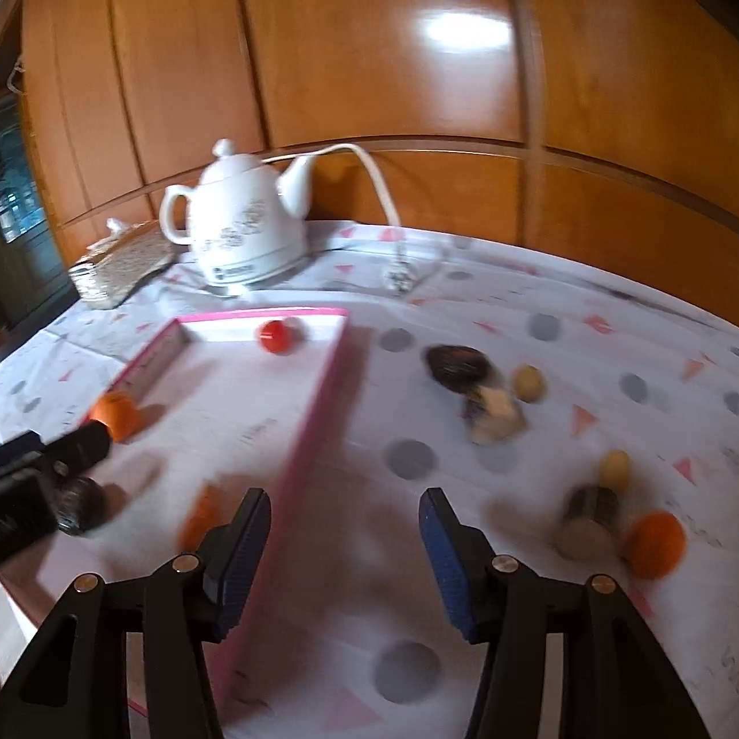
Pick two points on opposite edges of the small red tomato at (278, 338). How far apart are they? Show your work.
True size ≈ 3.0 cm
Edge pixels: (263, 324), (289, 349)
Apparent size = √((289 − 263)² + (349 − 324)²) = 36 px
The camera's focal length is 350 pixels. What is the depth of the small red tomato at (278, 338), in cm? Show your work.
Distance = focal length × true size ÷ apparent size = 350 × 3.0 ÷ 36 = 29.2 cm
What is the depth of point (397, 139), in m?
0.356
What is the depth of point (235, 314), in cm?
31.0
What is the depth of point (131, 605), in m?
0.062
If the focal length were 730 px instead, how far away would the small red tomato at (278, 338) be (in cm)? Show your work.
Distance = focal length × true size ÷ apparent size = 730 × 3.0 ÷ 36 = 60.8 cm
